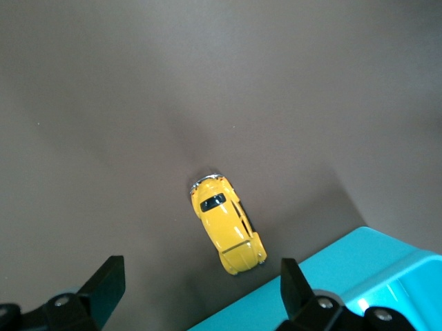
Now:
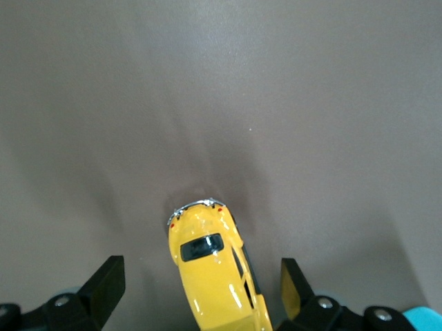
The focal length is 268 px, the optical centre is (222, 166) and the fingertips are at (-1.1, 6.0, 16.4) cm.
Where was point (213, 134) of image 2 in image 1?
[210, 133]
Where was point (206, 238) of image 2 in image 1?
[214, 197]
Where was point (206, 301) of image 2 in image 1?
[219, 233]
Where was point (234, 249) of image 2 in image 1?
[233, 202]
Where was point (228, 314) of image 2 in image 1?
[234, 240]
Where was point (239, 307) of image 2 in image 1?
[241, 236]
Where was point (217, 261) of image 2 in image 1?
[223, 209]
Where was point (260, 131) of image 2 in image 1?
[240, 127]
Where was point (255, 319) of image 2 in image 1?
[252, 245]
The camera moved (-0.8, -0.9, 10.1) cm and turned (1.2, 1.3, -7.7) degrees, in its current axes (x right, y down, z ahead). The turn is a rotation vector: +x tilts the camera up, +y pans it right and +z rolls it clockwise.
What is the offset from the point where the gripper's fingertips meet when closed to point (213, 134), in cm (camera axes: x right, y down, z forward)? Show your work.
Same point in image 1: (210, 133)
Lens distortion: small
With the camera's turn undone = (210, 133) rotated by (-1.2, -1.3, 7.7) degrees = (208, 137)
Disparity in x = 208 − 213 = -5 px, too small to triangulate
Estimated depth ≈ 17.9 cm
Right of the camera = (x − centre x) × depth / focal length = (213 − 222) × 17.9 / 268 = -0.6 cm
Down from the camera = (y − centre y) × depth / focal length = (134 − 166) × 17.9 / 268 = -2.1 cm
From the fingertips = (right, down, depth) − fingertips = (-0.6, -2.1, 17.9) − (-1.1, 6.0, 16.4) = (0.5, -8.1, 1.5) cm
Between the fingers? no
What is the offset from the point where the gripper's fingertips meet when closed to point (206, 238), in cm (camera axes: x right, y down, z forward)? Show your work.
Same point in image 1: (214, 197)
Lens distortion: small
With the camera's turn undone = (214, 197) rotated by (-1.2, -1.3, 7.7) degrees = (203, 201)
Disparity in y = 201 − 238 = -37 px
Pixels from centre = 201 − 166 = 35 px
Depth = (focal length × move down − pixels from centre × move ahead) / disparity = (268 × (-0.9) − 35 × 10.1) / (-37) = (-241.2 − 353.5) / (-37) = -594.7 / (-37) = 16.1 cm
Right of the camera = (x − centre x) × depth / focal length = (206 − 222) × 16.1 / 268 = -1.0 cm
Down from the camera = (y − centre y) × depth / focal length = (238 − 166) × 16.1 / 268 = 4.3 cm
From the fingertips = (right, down, depth) − fingertips = (-1.0, 4.3, 16.1) − (-1.1, 6.0, 16.4) = (0.1, -1.7, -0.3) cm
Between the fingers? maybe
